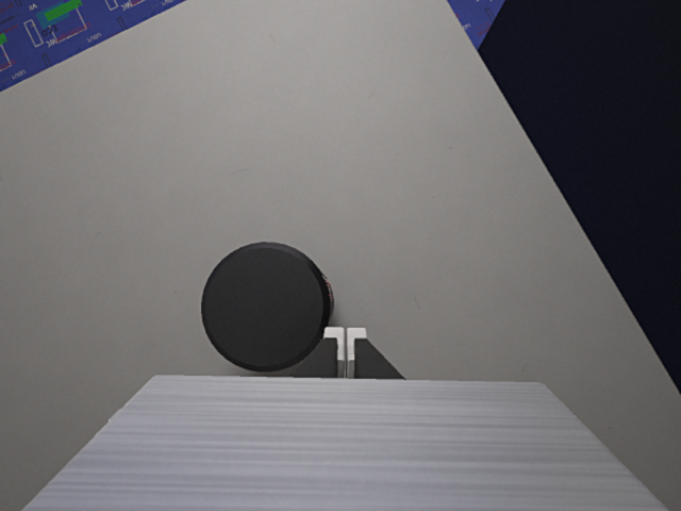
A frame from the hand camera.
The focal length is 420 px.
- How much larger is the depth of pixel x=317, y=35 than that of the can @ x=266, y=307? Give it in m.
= 0.132
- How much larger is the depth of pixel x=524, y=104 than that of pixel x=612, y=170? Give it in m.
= 0.125
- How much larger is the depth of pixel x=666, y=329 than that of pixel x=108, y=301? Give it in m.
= 0.382
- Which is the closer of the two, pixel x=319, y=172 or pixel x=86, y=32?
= pixel x=319, y=172
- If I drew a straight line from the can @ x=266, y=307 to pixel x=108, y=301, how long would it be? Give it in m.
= 0.186
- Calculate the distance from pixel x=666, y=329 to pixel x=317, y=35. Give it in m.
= 0.757
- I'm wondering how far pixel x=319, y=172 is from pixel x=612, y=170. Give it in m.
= 0.546
